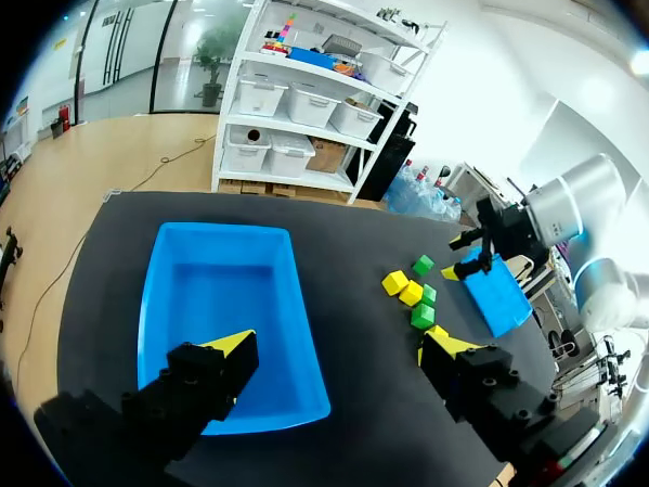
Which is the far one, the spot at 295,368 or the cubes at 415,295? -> Looks like the cubes at 415,295.
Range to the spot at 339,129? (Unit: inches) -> Roughly 55.7 inches.
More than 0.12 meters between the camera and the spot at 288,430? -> Yes.
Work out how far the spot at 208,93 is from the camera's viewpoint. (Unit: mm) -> I'd say 2017 millimeters.
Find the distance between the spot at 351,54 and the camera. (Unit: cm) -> About 117.1 centimeters.
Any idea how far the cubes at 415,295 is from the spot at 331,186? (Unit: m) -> approx 1.444 meters
